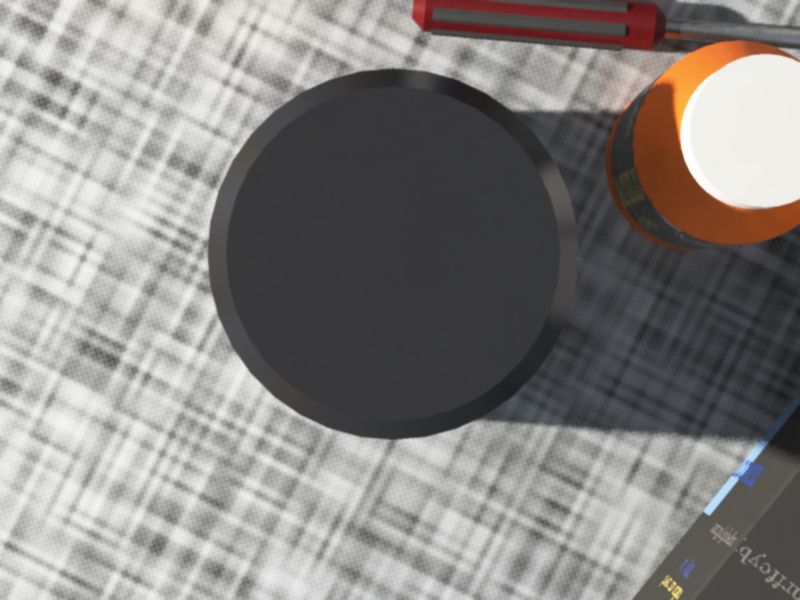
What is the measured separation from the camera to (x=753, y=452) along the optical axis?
558 millimetres

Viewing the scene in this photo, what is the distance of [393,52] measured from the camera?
0.562 metres

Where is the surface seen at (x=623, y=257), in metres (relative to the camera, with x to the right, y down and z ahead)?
(0.055, -0.010, 0.562)

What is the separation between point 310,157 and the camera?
45.2 centimetres

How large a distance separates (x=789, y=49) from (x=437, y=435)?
0.420 ft

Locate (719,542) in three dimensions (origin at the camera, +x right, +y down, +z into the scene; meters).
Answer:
(0.072, 0.055, 0.516)

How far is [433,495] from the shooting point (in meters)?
0.562

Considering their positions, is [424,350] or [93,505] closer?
[424,350]

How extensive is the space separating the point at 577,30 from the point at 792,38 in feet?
0.172

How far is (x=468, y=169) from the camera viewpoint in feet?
1.482

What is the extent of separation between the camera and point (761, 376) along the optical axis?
0.562 meters

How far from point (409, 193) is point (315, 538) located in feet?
0.452

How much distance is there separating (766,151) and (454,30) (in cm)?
12.4

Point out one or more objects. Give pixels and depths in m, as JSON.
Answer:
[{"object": "screwdriver", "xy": [583, 24], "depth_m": 0.549}]

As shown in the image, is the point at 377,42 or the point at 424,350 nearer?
the point at 424,350

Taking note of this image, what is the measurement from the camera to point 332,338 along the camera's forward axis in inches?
17.79

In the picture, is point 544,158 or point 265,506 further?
point 265,506

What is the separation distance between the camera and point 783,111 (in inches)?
17.72
